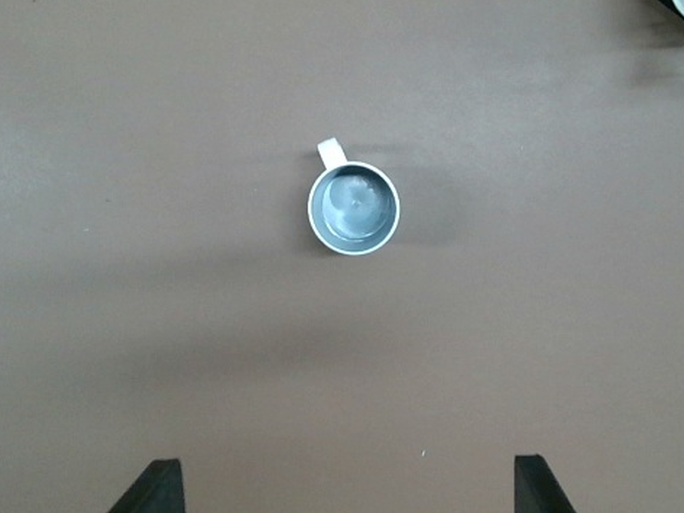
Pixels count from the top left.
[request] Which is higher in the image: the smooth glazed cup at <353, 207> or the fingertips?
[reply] the smooth glazed cup at <353, 207>
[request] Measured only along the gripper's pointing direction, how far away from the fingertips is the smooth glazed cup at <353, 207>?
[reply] 42.8 centimeters
